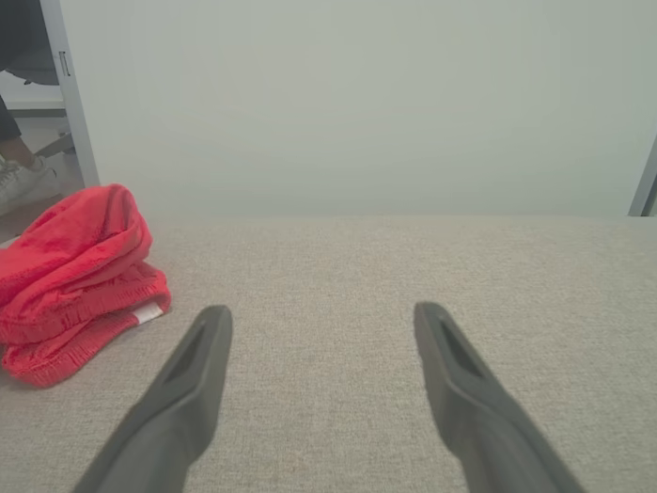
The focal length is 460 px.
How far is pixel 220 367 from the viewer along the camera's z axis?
8.9 cm

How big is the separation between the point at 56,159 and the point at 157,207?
108.9 centimetres

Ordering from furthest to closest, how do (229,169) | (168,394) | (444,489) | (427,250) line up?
(229,169) > (427,250) > (444,489) > (168,394)

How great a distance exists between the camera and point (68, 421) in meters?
0.248

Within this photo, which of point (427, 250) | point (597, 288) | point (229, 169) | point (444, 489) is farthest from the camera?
point (229, 169)

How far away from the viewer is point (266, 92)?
0.751 meters

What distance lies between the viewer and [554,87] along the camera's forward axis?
75.1cm

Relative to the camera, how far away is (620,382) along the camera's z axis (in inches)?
10.67

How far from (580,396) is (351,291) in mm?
170

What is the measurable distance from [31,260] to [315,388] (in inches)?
7.21

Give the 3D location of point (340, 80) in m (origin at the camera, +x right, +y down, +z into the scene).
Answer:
(0.019, -0.259, 0.743)

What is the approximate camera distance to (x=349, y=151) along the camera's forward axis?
795mm

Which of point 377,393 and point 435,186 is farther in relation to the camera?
point 435,186

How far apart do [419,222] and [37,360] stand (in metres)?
0.364

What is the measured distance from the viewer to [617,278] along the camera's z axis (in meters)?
0.378

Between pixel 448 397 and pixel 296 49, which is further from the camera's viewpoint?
pixel 296 49

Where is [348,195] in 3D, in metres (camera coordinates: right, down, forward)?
(0.035, -0.090, 0.832)

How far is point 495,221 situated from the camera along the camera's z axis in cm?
50.0

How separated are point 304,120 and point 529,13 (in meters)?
0.376

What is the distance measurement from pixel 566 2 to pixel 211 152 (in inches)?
23.51

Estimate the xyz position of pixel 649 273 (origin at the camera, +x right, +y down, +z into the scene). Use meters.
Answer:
(0.275, 0.023, 0.386)

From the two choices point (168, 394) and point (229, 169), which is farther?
point (229, 169)

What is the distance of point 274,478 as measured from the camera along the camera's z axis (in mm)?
218
